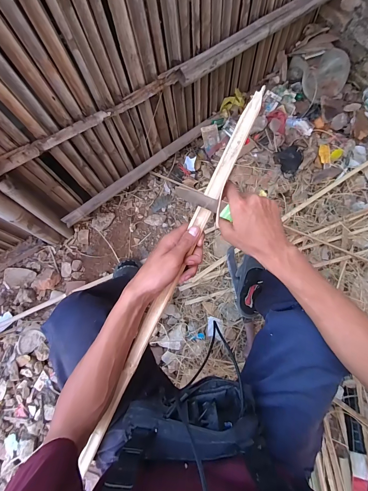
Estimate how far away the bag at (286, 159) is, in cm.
104.3
